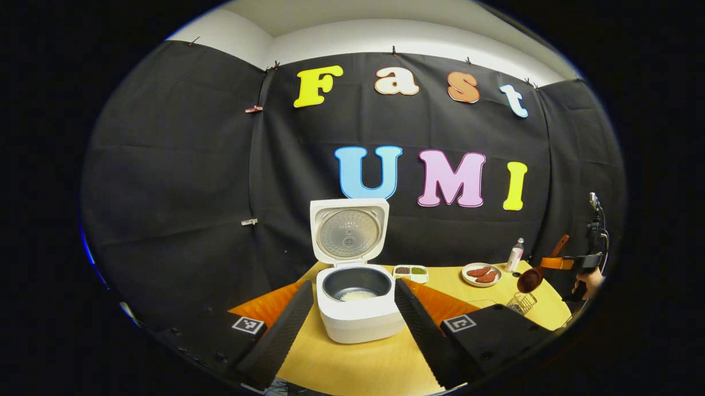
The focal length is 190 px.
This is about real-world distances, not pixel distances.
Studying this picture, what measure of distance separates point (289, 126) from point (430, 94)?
802 millimetres

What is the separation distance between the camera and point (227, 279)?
28.56 inches

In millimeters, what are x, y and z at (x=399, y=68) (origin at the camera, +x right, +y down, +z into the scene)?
(270, -831, 758)

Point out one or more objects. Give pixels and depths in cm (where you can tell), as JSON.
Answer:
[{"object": "white rice cooker", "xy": [359, 321], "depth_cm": 29.8}, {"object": "spoon", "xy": [530, 280]}, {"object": "wire chopstick holder", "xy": [520, 303]}]

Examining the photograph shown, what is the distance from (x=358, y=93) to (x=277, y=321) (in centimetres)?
105.5

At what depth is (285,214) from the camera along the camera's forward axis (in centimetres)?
98.0

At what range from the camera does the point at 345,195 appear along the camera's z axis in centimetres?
92.5

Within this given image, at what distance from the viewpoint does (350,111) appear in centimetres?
86.4

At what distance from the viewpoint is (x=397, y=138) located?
837 millimetres

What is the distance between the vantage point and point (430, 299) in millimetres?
99

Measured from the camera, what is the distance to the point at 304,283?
0.440 feet

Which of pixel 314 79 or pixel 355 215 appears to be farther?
pixel 314 79

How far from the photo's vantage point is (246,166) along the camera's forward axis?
3.001ft

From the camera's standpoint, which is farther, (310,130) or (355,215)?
(310,130)

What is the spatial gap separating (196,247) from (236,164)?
54.1cm

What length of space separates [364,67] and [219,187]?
1.091 meters

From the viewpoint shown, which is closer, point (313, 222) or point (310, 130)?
point (313, 222)

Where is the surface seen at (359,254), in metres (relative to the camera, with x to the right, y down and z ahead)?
(0.024, 0.220, 0.600)
